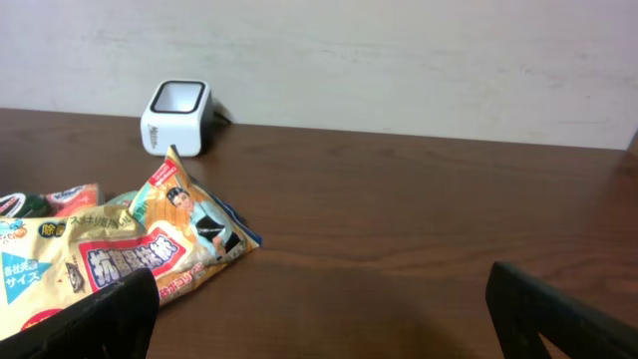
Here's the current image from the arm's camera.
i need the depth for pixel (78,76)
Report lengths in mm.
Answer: Around 585 mm.
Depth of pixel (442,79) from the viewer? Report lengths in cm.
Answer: Around 54.1 cm.
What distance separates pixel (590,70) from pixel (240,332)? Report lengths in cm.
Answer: Around 64.0 cm.
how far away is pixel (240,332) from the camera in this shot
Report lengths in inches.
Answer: Around 9.9 in.
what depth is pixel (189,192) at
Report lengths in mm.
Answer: Around 291 mm.
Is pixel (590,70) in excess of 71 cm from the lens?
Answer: No.
